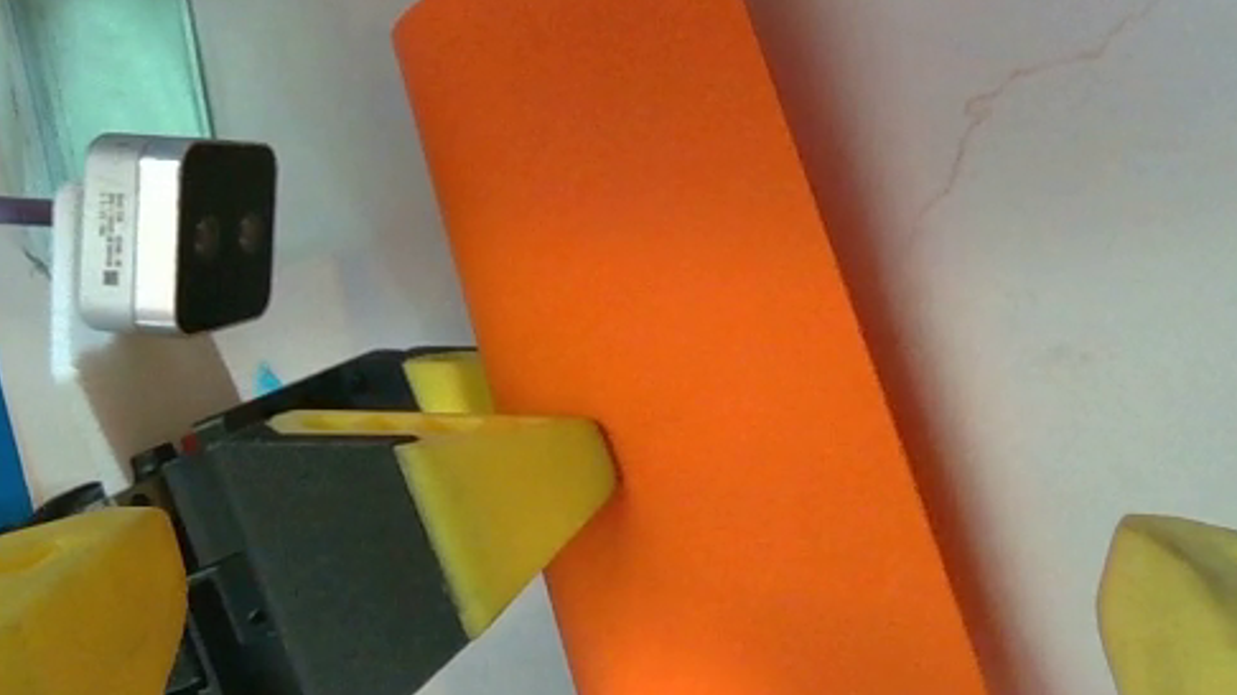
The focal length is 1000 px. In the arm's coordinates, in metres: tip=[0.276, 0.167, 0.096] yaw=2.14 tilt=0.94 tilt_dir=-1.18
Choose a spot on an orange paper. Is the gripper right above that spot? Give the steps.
Orange paper: pixel (772, 652)
Spot straight below the gripper: (1126, 326)
Gap right in the picture ≈ -0.037 m
Gap up in the picture ≈ -0.069 m
Picture right, in the arm's axes = (cos(yaw), sin(yaw)) = (cos(2.14), sin(2.14)) = (-0.539, 0.842)
Picture up, in the arm's axes = (-sin(yaw), cos(yaw)) = (-0.842, -0.539)
Move = gap right × picture right + gap up × picture up = -0.037 × (-0.539, 0.842) + (-0.069) × (-0.842, -0.539) = (0.078, 0.006) m
New position = tip + move = (0.276, 0.167) + (0.078, 0.006) = (0.354, 0.173) m
Distance to move = √(0.078² + 0.006²) = 0.078 m
Lined up (within 0.02 m)? 0.078 ≥ 0.02, so no
